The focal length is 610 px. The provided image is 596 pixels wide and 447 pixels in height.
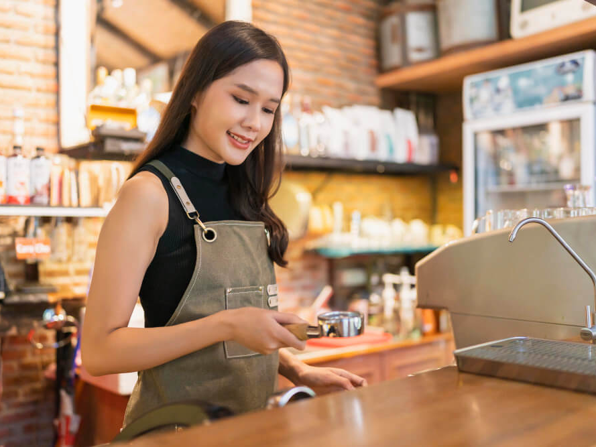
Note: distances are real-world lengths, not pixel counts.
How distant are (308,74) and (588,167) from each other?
6.27 feet

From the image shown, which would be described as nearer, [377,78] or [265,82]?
[265,82]

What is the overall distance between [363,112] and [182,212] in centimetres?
293

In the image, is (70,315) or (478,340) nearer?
(478,340)

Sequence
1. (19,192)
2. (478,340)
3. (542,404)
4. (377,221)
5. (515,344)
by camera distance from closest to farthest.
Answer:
(542,404), (515,344), (478,340), (19,192), (377,221)

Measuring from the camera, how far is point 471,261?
1752 millimetres

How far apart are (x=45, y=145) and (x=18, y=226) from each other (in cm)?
46

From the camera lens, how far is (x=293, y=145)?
12.4 ft

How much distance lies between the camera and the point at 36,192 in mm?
2677

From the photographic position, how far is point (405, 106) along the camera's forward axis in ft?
15.6

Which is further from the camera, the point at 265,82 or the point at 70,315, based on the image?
the point at 70,315

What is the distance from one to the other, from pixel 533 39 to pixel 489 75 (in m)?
0.33

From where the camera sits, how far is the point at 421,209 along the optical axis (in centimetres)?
488

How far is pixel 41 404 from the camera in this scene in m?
3.01

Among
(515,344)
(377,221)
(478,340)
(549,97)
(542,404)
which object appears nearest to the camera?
(542,404)

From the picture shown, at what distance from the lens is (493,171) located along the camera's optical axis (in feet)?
13.1

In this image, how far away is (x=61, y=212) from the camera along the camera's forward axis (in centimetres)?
267

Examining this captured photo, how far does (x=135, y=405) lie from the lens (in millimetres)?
1390

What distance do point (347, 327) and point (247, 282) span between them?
38cm

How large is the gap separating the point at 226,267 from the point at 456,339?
0.78m

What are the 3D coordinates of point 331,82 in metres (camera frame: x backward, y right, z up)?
(-4.37, 0.24, 1.01)

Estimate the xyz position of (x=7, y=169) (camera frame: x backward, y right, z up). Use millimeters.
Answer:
(-2610, -1262, 235)

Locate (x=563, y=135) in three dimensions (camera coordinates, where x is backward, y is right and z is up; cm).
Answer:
(-350, 151, 50)
